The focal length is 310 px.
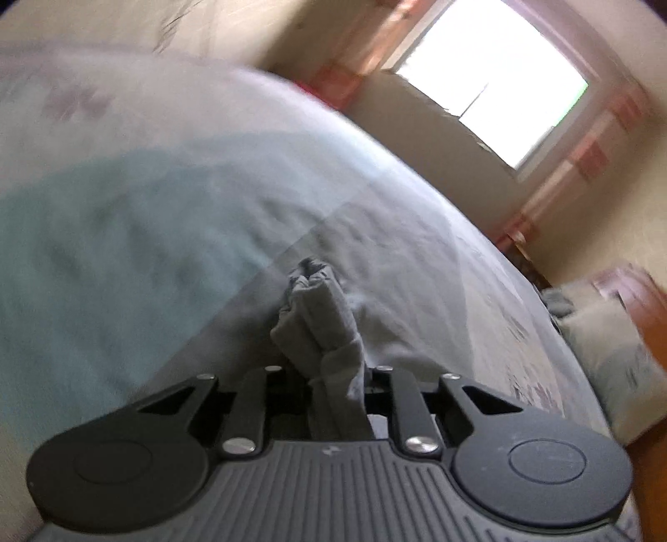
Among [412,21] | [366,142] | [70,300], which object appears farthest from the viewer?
[412,21]

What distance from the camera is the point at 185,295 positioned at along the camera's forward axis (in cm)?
15.6

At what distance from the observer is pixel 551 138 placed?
1.833 metres

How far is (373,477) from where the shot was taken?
2.01 inches

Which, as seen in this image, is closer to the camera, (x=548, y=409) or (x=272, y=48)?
(x=548, y=409)

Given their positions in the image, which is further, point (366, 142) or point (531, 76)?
point (531, 76)

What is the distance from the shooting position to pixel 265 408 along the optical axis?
0.251 ft

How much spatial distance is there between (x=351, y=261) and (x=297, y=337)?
188 millimetres

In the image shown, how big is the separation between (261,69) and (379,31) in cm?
89.7

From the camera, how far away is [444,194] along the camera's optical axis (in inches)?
87.30

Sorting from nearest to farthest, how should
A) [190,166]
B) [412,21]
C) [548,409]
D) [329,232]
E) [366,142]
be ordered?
[190,166], [329,232], [548,409], [366,142], [412,21]

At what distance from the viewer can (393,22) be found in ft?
5.365

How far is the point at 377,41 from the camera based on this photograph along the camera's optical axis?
68.05 inches

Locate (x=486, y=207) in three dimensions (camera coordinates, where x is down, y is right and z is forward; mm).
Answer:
(-587, 1215, 2171)

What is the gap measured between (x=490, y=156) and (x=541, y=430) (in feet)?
8.230

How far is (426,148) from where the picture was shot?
2122 mm

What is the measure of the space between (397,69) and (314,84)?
672 millimetres

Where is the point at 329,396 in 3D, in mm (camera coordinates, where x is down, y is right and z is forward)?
(39, -1, 102)

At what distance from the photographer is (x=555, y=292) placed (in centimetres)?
133.8

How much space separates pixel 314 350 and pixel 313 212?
230 mm

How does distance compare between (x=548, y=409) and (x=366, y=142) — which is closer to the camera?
(x=548, y=409)

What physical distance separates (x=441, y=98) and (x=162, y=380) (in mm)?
2600

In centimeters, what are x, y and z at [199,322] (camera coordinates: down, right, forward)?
(2.1, -6.8, 15.1)
